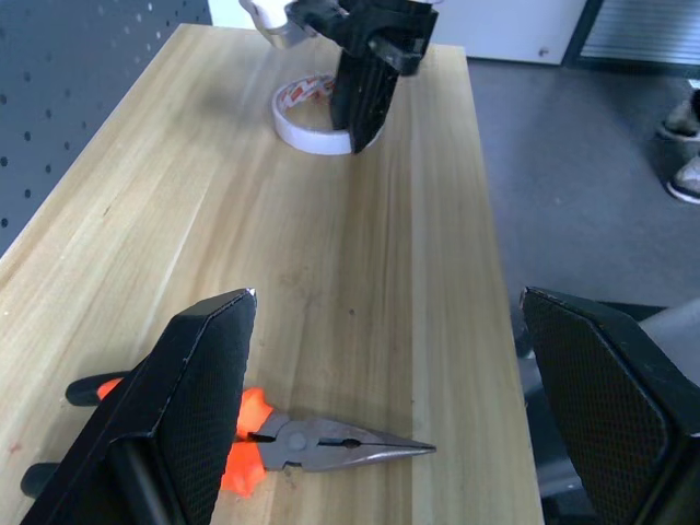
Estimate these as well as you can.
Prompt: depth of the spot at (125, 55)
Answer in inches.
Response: 13.7

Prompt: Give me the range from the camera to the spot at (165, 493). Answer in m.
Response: 0.061

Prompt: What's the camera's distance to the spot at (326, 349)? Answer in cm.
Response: 21.0

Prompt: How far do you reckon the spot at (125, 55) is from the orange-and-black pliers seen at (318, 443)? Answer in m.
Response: 0.343

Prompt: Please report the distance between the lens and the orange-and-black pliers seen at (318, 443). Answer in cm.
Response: 18.0

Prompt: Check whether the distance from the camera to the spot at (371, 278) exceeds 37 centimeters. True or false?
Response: false

